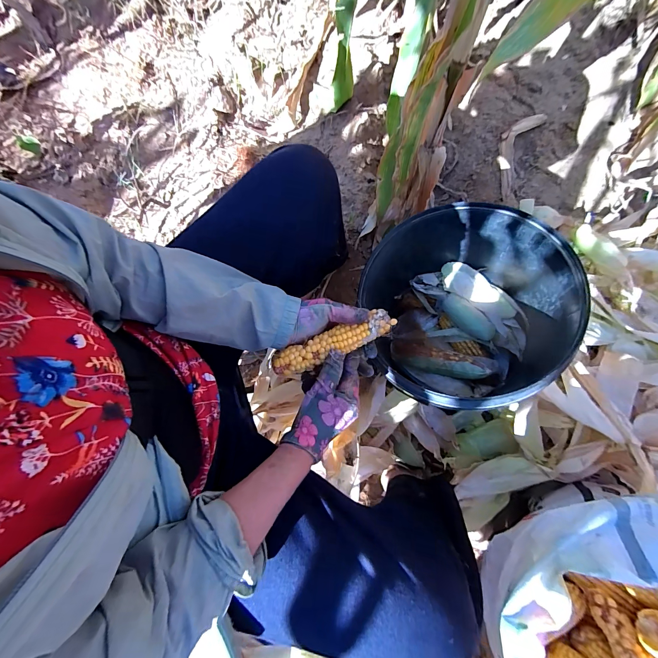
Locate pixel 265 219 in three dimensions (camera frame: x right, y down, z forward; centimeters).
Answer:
(-8.9, -15.3, 42.8)

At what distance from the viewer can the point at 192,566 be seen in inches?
10.06

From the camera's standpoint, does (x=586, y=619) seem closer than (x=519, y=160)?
Yes

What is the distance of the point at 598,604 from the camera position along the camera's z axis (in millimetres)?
431

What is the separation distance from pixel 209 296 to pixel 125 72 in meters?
1.199

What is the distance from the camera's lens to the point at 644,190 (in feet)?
2.668

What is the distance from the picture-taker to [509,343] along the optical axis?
2.043 ft

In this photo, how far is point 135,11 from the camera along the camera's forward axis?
3.383 ft

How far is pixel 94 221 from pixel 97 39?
1.323 m

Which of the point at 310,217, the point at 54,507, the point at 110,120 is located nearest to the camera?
the point at 54,507

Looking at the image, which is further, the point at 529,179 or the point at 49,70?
the point at 49,70

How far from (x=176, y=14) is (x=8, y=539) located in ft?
5.011

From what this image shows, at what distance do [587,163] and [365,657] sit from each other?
4.140 ft

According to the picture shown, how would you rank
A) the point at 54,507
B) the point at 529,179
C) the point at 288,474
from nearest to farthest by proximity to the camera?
the point at 54,507
the point at 288,474
the point at 529,179

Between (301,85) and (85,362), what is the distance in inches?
43.89

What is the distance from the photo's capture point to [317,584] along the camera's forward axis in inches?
11.71

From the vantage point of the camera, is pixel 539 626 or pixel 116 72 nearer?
pixel 539 626

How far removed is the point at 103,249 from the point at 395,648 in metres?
0.450

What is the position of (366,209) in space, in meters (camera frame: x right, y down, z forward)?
(0.100, -0.322, 0.829)

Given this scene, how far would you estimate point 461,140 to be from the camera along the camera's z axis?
35.23 inches

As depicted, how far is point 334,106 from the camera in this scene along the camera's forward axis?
923mm

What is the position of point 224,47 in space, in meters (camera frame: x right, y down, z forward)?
(-0.352, -0.953, 1.041)

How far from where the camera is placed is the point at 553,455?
2.008ft
